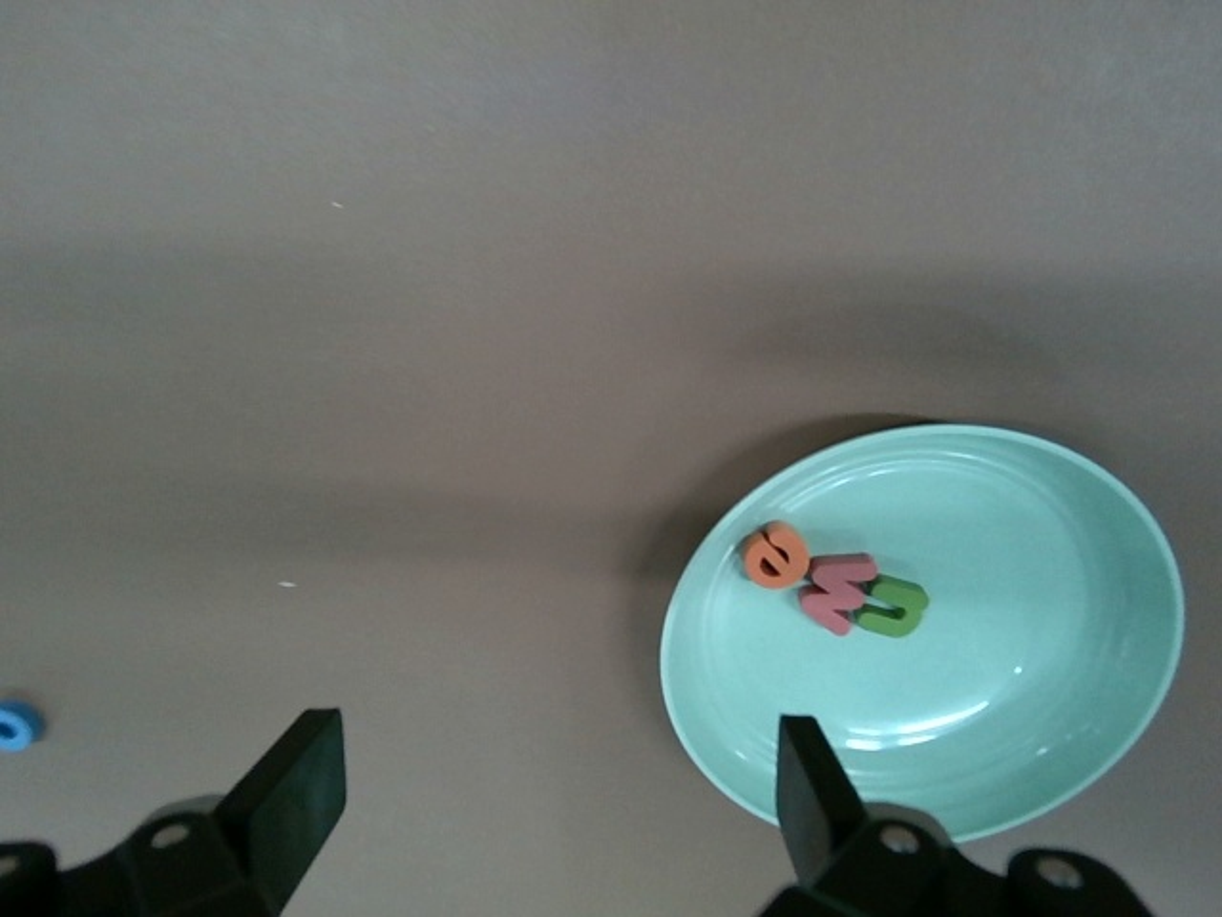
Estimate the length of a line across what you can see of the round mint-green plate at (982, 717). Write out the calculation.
True size ≈ 19.3 cm
Edges: (672, 602), (1179, 654)
Apparent size = √((1179 − 672)² + (654 − 602)²) = 510 px
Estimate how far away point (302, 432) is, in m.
0.29
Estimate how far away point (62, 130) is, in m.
0.26
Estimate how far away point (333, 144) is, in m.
0.25
